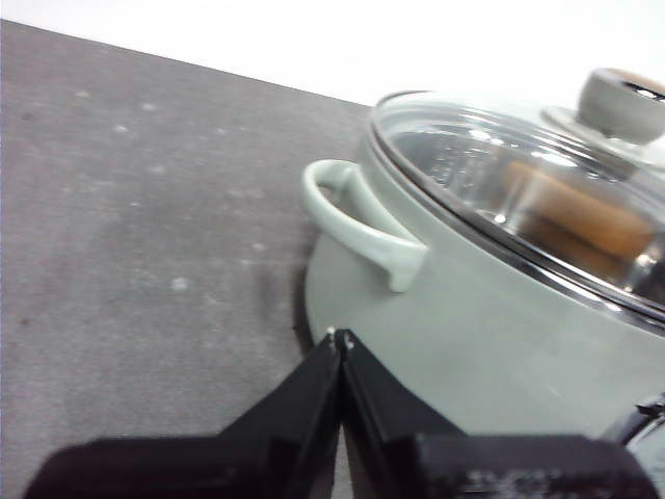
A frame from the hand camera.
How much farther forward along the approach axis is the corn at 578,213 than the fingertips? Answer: About 18.9 centimetres, forward only.
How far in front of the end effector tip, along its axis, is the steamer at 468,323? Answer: 4.8 centimetres along the approach axis.
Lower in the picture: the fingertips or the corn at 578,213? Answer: The fingertips are lower in the picture.
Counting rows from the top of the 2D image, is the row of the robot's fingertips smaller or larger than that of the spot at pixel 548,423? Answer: The row number is smaller for the robot's fingertips.
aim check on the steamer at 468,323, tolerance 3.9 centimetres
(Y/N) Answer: N
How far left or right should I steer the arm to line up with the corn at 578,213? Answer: 15.8 centimetres right to line up with the corn at 578,213.
